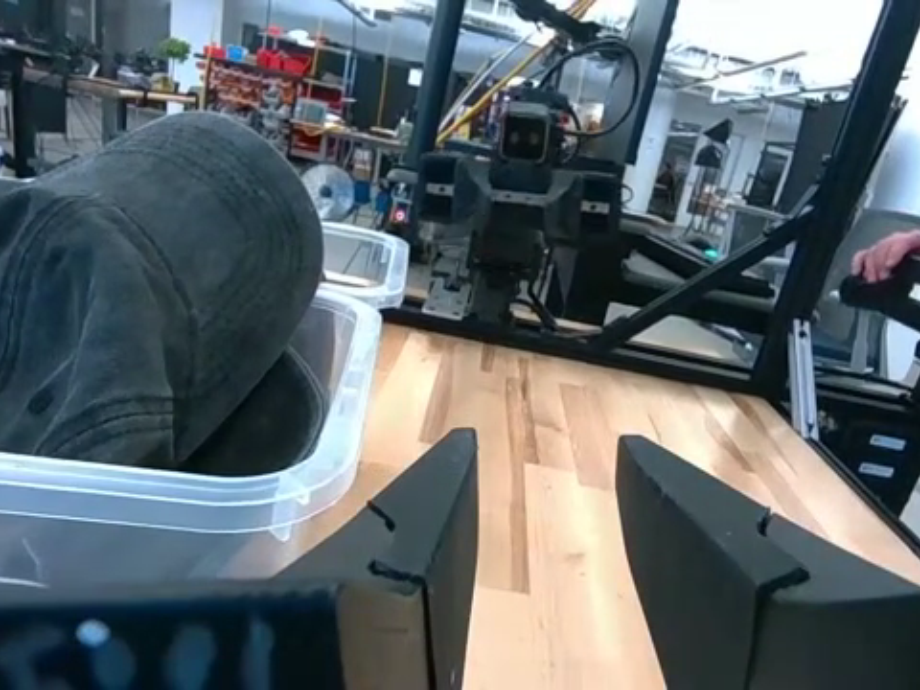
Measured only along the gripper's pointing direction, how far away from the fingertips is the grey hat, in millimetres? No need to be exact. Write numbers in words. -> One hundred thirteen millimetres
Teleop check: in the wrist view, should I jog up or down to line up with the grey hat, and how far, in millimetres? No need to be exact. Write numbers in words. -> Up: two millimetres
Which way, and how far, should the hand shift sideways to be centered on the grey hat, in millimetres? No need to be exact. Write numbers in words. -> Left: one hundred fifty millimetres
